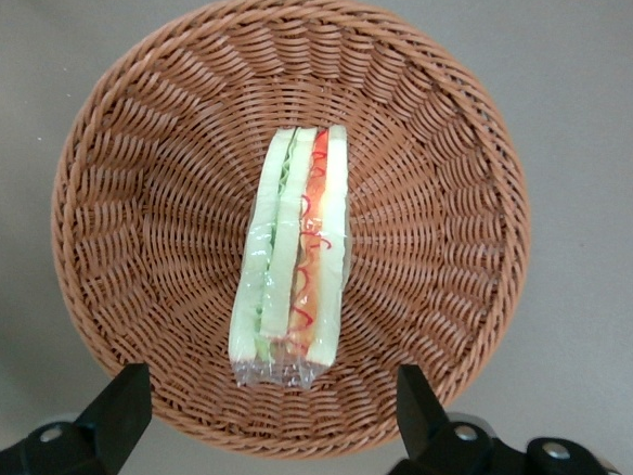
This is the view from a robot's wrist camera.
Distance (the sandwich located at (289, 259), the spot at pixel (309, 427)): 14.8 cm
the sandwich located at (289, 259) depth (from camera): 20.7 cm
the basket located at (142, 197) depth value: 29.2 cm
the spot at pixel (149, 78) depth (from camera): 24.4 cm
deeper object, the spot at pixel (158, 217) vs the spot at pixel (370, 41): the spot at pixel (158, 217)
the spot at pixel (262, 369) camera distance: 18.8 cm
